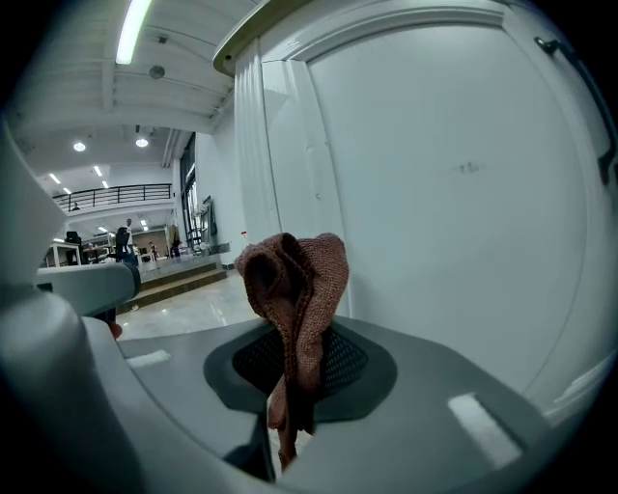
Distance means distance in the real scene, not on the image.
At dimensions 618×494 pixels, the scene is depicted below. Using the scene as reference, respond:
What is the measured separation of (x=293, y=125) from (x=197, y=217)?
12.462 feet

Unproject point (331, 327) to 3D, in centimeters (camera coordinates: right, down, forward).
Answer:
(1.4, 5.0, 7.7)

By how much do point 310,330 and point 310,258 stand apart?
0.040 m

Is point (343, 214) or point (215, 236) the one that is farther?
point (215, 236)

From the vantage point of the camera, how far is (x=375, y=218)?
83mm

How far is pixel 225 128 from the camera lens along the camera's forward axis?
1.897m

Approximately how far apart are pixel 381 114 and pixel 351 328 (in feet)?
0.426

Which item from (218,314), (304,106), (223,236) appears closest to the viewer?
(304,106)

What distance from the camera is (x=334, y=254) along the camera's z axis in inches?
3.22

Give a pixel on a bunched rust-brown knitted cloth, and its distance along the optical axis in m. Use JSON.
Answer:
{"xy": [294, 281], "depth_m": 0.076}

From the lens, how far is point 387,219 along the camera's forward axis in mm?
80

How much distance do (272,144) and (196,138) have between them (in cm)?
445.3

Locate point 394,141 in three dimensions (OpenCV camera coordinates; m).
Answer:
(0.050, -0.058, 0.067)

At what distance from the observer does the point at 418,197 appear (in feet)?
0.219

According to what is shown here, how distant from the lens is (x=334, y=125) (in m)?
0.082

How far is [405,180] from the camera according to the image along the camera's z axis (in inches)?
2.71

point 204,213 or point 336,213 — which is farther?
point 204,213

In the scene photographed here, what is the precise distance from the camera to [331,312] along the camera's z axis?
0.248 ft
